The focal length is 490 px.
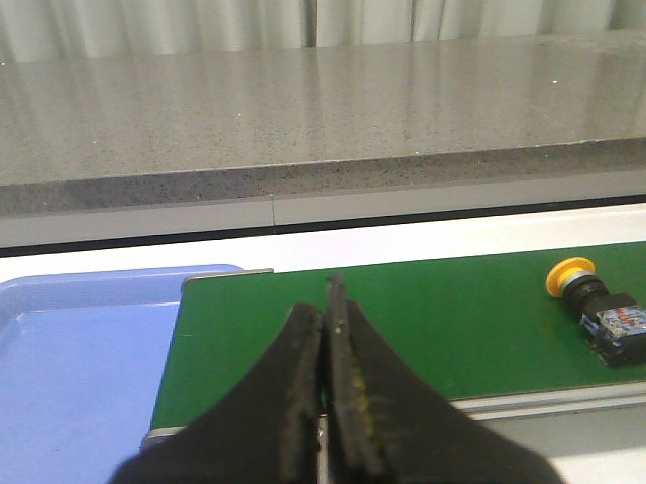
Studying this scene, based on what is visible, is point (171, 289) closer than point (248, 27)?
Yes

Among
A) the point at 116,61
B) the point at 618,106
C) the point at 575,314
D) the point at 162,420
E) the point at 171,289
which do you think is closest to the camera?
the point at 162,420

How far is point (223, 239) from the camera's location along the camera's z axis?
612 millimetres

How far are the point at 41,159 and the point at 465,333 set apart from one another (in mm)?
524

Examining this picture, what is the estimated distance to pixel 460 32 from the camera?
108.1 centimetres

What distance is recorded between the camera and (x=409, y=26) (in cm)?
105.6

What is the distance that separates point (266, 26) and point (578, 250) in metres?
0.806

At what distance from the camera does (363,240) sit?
59.2 cm

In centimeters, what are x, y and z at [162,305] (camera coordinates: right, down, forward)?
(-16.2, 8.6, 49.8)

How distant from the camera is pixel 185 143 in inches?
24.94

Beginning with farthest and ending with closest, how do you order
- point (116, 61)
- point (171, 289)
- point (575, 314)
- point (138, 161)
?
point (116, 61)
point (138, 161)
point (171, 289)
point (575, 314)

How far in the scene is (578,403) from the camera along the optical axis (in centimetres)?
32.9

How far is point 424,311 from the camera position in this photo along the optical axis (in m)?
0.389

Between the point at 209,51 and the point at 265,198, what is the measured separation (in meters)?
0.608

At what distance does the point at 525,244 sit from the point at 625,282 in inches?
6.72

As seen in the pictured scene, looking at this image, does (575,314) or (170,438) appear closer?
(170,438)

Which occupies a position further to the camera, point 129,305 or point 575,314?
point 129,305

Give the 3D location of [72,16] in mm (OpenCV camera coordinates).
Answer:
(-508, -410, 1008)

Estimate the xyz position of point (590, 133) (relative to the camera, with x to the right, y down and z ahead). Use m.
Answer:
(0.318, -0.103, 0.595)

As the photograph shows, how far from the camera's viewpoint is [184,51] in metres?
1.064

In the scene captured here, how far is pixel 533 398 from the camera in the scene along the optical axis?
319 mm

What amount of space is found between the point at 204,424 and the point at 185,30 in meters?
1.093

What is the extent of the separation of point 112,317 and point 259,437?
475 mm
